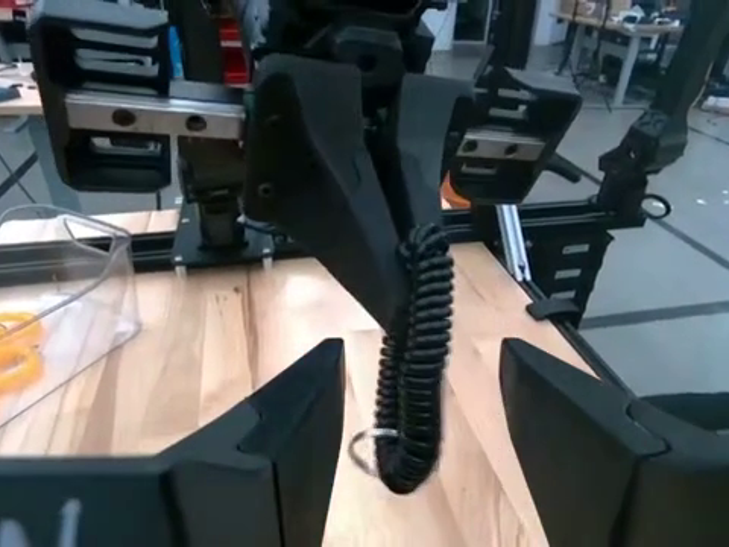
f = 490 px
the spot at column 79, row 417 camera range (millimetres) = 434
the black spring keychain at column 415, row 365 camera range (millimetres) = 115
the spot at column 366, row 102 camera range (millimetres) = 169
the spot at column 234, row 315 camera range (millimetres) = 564
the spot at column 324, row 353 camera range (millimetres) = 98
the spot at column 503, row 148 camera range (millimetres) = 200
